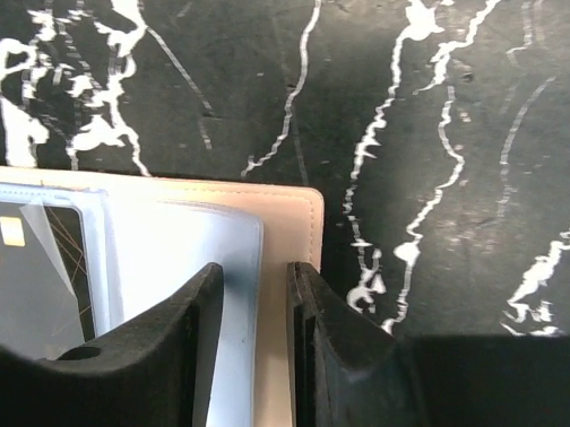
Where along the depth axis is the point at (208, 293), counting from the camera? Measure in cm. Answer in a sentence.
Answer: The camera is separated from the point at (208, 293) by 11.4 centimetres.
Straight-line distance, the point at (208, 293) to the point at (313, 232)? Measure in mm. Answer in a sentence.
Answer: The estimated distance from the point at (313, 232) to the point at (208, 293) is 47 millimetres.
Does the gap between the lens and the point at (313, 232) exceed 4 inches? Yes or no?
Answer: yes
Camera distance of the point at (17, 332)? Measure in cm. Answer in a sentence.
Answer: The range from the camera to the point at (17, 332) is 17.4 centimetres.
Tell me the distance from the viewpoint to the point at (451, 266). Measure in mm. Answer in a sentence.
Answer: Measured from the camera, the point at (451, 266) is 144 millimetres away.
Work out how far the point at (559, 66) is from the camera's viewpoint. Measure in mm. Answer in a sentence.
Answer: The z-distance from the camera to the point at (559, 66) is 121 millimetres.
